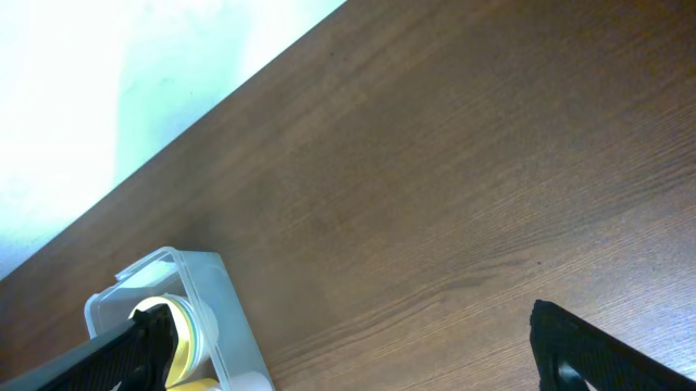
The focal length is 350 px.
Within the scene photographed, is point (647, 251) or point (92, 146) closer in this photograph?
point (647, 251)

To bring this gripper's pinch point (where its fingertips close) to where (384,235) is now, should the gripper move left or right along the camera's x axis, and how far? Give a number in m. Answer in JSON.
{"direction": "right", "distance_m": 0.050}

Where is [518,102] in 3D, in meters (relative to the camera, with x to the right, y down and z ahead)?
(0.201, -0.106, 0.408)

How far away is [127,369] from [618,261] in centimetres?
43.1

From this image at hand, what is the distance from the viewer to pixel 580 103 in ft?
1.261

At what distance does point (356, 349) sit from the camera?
0.446 metres

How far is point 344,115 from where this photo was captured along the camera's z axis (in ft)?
1.603

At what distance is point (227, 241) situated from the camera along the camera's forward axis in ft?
1.759

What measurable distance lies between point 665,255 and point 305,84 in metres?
0.468

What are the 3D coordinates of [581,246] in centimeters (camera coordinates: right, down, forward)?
(25.0, 5.5, 36.9)

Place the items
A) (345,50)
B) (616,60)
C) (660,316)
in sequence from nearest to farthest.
(660,316), (616,60), (345,50)

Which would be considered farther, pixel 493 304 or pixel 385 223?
pixel 385 223

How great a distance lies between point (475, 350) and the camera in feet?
1.296

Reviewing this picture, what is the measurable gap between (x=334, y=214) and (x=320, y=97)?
170 millimetres

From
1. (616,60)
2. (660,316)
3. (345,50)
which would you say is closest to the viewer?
(660,316)

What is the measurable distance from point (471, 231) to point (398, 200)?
0.311 feet

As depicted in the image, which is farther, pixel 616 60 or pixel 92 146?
pixel 92 146

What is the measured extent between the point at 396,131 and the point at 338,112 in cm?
8.9

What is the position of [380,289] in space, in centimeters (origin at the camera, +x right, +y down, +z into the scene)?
(4.4, 12.0, 44.3)

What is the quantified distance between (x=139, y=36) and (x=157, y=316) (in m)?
0.441

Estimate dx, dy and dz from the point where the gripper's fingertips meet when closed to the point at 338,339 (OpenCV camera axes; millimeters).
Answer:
(-8, 153, 360)

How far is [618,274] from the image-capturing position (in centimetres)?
35.5

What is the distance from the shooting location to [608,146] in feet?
1.215

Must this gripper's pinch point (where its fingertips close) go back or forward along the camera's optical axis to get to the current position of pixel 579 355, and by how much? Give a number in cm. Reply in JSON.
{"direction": "back", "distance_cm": 2.0}

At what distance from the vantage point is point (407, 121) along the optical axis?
0.454 meters

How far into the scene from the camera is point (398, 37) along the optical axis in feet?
1.549

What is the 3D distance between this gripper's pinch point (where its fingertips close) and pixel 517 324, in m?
0.361
